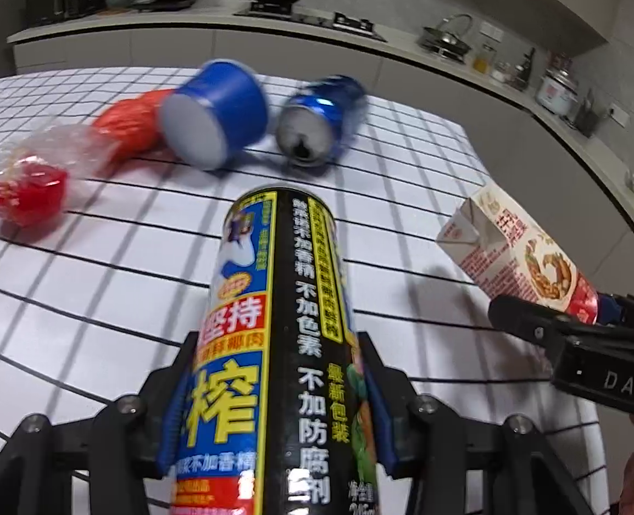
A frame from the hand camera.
Operator: Which is nearer in depth, the white grid-lined table located at [11, 320] or the point at [82, 140]? Tell me briefly.
Robot: The white grid-lined table located at [11, 320] is closer to the camera.
Operator: Can you measure the white grid-lined table located at [11, 320] to the point at [151, 471]? Tell me briefly.
Robot: 15.1cm or so.
Operator: Give me the depth of the point at [438, 219]. Tell me briefly.
Robot: Looks like 27.9cm.
Operator: Along the optical axis, what's the offset from the point at [151, 471] to the point at [239, 91]? Tell me briefly.
Robot: 15.7cm behind.
Operator: For this image, determine the depth of the point at [494, 96]. Tell me briefly.
Robot: The camera is 142.0cm from the point at [494, 96].
Operator: How far is it from the point at [248, 402] over to the point at [494, 96]? Tell me briefly.
Robot: I'd say 185.8cm.
